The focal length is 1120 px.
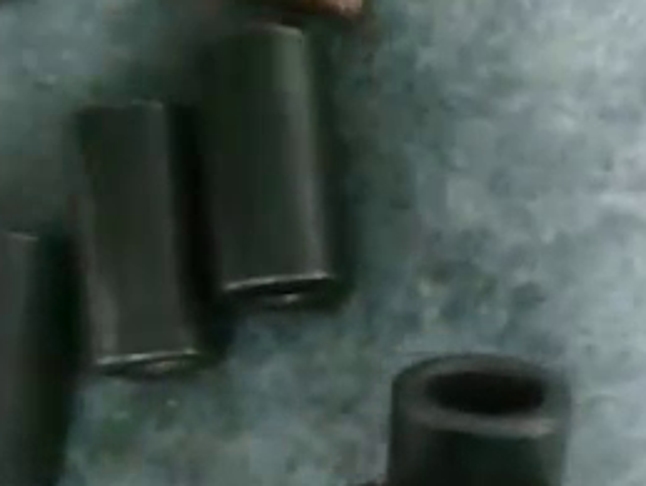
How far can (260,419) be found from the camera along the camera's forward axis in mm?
155

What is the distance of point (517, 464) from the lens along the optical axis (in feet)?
0.360

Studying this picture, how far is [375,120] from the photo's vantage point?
158mm

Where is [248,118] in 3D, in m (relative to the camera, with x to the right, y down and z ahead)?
(-0.009, -0.016, 0.150)

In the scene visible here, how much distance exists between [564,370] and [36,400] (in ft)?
0.225

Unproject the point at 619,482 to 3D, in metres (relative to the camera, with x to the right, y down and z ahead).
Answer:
(0.039, 0.032, 0.144)

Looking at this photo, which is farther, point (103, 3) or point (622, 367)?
point (103, 3)

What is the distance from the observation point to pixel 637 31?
152 millimetres

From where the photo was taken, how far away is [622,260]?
148 millimetres

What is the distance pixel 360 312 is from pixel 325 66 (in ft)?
0.112

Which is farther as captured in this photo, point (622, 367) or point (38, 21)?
point (38, 21)

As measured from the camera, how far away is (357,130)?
0.518 feet

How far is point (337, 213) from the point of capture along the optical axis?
0.151 metres

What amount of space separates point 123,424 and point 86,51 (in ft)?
0.171

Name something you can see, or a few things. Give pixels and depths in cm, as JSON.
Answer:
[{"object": "black tubular sleeve", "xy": [477, 439], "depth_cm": 10.9}]

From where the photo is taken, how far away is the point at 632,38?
0.499ft

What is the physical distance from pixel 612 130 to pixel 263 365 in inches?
2.26
